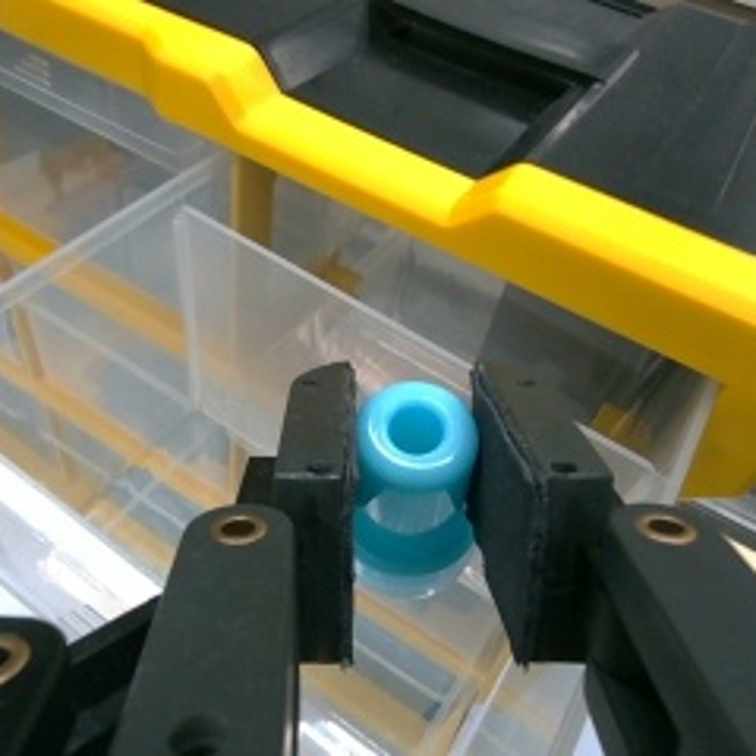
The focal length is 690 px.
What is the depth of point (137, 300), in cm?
15.6
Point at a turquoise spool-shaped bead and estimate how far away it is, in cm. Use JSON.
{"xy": [414, 420], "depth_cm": 10.6}
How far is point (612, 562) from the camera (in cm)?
6.9
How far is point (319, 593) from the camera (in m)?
0.080
